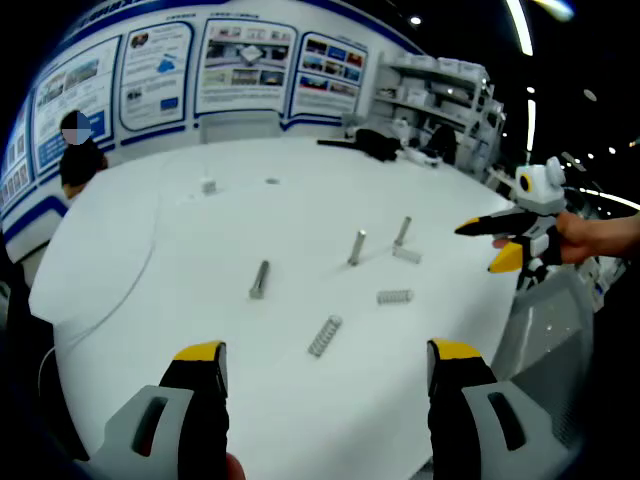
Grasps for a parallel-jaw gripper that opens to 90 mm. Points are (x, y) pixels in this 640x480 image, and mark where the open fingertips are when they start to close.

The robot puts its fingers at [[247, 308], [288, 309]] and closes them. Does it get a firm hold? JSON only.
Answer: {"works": false, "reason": "misses"}

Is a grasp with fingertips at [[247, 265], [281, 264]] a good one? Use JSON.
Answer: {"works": true}

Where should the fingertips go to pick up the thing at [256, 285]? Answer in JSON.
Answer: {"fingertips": [[249, 276], [273, 282]]}

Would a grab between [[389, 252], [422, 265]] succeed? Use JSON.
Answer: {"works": false, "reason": "slips"}

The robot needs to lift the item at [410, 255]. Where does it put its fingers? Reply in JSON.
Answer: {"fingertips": [[390, 248], [422, 261]]}

